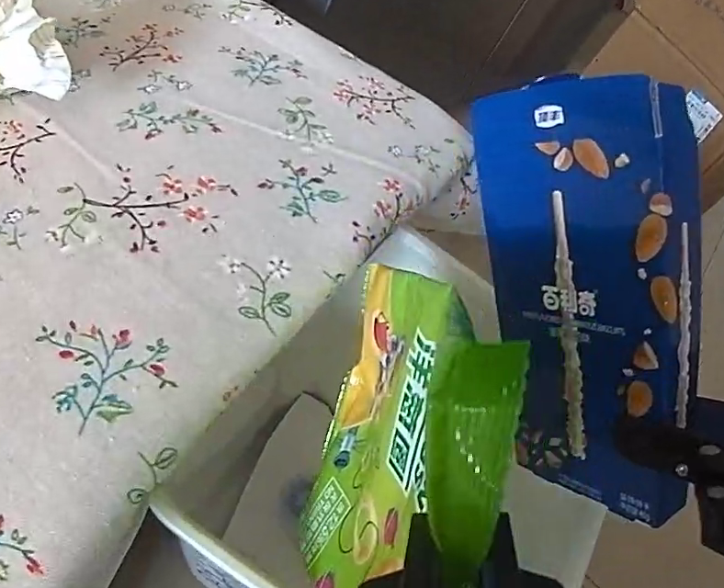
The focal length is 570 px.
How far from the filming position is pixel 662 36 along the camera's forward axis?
0.828 meters

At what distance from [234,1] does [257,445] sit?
35.2 centimetres

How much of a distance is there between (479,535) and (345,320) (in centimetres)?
32.5

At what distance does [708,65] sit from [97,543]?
40.51 inches

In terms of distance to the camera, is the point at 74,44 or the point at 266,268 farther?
the point at 74,44

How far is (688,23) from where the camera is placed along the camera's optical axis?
2.575ft

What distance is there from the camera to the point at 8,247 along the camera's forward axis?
20.4cm

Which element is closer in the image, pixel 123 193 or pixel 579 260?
pixel 579 260

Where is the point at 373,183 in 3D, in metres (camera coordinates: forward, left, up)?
(0.286, -0.005, 0.057)

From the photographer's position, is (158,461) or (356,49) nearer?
(158,461)

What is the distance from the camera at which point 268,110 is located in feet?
0.984

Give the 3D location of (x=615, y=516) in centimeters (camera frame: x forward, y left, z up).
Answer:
(58.3, -29.7, -26.0)

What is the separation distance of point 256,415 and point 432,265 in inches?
8.57

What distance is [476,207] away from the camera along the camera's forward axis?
0.385 meters

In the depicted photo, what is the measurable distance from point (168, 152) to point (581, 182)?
0.614 ft

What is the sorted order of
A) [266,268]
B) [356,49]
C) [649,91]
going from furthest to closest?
[356,49] → [266,268] → [649,91]

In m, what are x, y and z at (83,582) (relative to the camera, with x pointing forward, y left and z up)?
(0.150, 0.095, -0.086)

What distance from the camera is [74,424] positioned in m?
0.172

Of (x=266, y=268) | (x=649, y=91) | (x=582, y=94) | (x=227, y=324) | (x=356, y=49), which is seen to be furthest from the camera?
(x=356, y=49)

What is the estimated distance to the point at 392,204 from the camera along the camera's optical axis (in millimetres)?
282

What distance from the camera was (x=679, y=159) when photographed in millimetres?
169

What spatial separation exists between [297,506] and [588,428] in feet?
0.945

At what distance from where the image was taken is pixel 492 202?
233 mm
